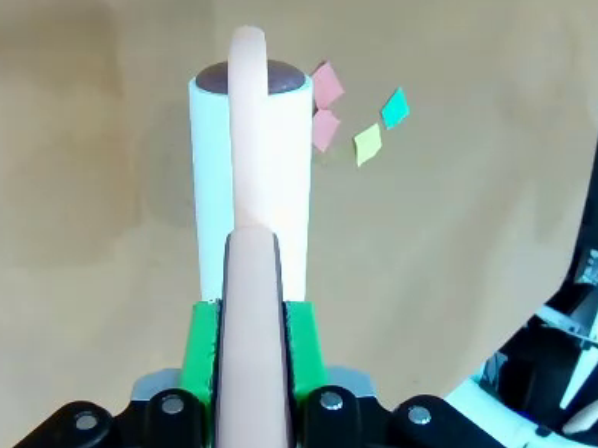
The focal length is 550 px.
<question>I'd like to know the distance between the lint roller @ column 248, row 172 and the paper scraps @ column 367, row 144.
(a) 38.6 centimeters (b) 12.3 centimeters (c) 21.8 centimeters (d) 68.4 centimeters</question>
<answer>(c)</answer>
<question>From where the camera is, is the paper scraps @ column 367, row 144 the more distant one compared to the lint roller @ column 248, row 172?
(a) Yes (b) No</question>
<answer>(a)</answer>
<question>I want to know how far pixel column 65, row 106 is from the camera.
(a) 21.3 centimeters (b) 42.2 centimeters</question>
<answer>(a)</answer>
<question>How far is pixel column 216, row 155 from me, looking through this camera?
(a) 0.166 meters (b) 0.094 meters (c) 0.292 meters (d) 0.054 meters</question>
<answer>(a)</answer>
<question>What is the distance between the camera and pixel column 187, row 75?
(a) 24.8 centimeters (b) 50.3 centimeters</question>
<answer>(a)</answer>
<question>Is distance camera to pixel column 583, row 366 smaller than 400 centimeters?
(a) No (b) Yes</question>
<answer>(b)</answer>
